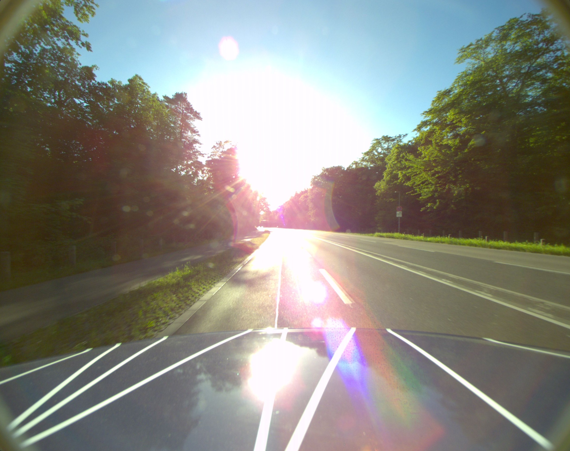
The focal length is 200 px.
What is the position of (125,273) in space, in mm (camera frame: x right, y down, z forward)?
(-5813, 1647, 7254)

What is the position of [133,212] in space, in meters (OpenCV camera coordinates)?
(-8.95, -0.87, 11.77)

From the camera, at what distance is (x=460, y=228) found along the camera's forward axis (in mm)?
17177

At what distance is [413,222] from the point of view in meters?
24.5

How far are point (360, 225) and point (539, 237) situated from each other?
27849mm

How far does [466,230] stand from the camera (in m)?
16.7

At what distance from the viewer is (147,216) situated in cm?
1259

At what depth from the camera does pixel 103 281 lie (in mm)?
6229

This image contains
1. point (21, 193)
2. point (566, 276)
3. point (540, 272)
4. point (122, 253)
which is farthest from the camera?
point (122, 253)

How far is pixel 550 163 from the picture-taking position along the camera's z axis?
14.9m

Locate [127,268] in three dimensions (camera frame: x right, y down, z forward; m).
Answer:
(-6.25, 1.63, 7.91)

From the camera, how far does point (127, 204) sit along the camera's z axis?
1158 cm

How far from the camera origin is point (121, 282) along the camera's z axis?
6.10 meters

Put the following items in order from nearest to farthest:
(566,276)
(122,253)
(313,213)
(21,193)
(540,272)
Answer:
(566,276) → (540,272) → (21,193) → (122,253) → (313,213)

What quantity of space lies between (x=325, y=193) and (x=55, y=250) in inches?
2425

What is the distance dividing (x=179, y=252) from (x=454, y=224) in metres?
22.8

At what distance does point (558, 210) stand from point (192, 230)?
2663 cm

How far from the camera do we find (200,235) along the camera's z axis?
18.7m

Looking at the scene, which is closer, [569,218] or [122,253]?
[122,253]

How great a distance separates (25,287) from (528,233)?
25.3 m

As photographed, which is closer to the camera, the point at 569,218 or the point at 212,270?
the point at 212,270

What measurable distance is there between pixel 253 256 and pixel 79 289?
693cm
